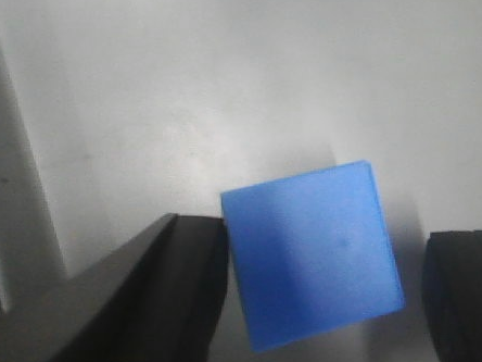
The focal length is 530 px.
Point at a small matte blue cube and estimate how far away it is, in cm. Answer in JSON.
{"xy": [313, 259], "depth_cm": 12.3}
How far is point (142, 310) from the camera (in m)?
0.088
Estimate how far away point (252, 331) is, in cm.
11.7
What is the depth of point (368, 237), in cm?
12.6
